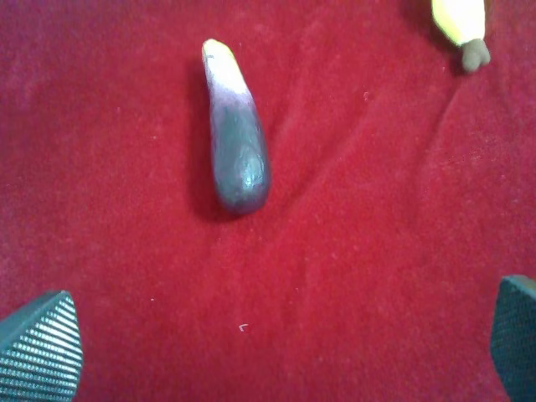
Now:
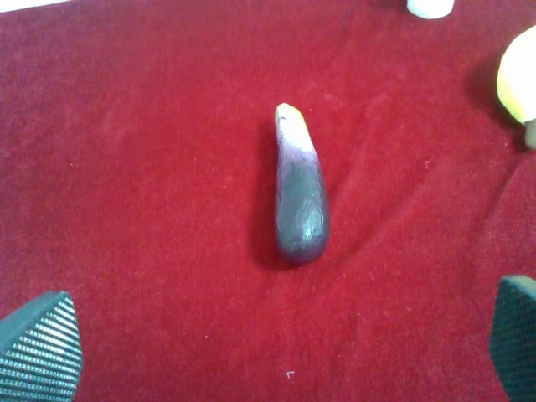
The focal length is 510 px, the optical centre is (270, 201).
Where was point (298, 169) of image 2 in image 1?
[232, 114]
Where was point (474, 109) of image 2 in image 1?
[410, 32]
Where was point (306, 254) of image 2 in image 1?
[248, 204]
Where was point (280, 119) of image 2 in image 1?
[208, 58]
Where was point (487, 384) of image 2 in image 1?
[435, 314]
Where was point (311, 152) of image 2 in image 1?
[244, 93]
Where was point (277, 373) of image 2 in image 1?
[230, 328]
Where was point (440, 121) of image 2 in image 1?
[376, 48]
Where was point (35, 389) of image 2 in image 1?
on the gripper
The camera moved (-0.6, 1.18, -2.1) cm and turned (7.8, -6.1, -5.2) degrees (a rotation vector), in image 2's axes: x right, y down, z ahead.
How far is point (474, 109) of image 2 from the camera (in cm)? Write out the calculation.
Same point in image 1: (410, 32)
Lens distortion: small
Corrected for the turn = (410, 32) rotated by (-7.8, 6.1, 5.2) degrees = (476, 117)
Disparity in y = 117 − 109 = 8 px, too small to triangulate
Estimated depth ≈ 48.7 cm
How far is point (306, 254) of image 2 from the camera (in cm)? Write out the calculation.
Same point in image 1: (248, 204)
Lens distortion: small
Corrected for the turn = (248, 204) rotated by (-7.8, 6.1, 5.2) degrees = (299, 274)
Disparity in y = 274 − 254 = 20 px
Pixels from centre = 274 − 201 = 73 px
Depth = (focal length × move down − pixels from centre × move ahead) / disparity = (510 × 1.18 − 73 × (-2.1)) / 20 = (601.8 − (-153.3)) / 20 = 755.1 / 20 = 37.8 cm
